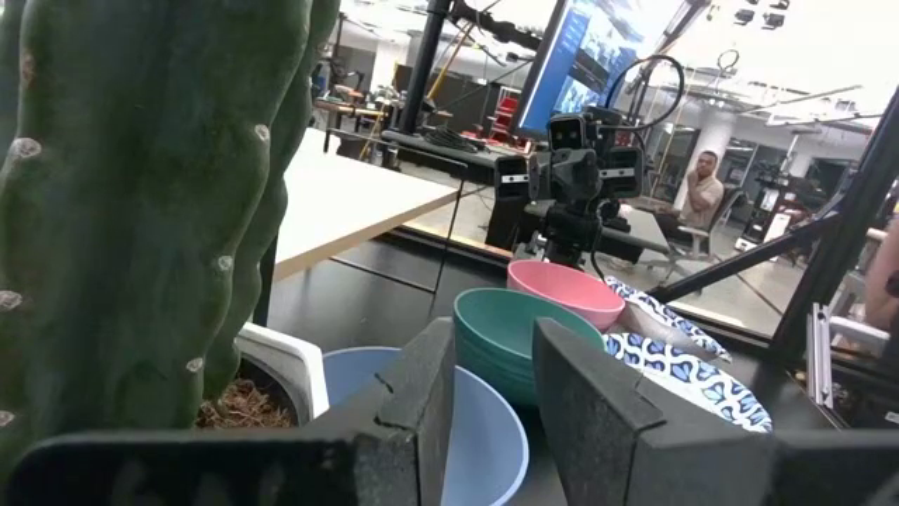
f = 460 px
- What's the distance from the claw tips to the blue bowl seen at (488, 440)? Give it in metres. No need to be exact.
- 0.22 metres.
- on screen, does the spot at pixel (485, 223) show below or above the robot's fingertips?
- Above.
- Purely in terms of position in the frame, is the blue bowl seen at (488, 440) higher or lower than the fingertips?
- Lower.
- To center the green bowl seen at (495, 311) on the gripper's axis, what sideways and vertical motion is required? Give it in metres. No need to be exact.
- Right 0.03 metres; down 0.17 metres.
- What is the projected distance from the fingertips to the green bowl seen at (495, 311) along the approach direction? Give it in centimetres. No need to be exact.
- 35 centimetres.
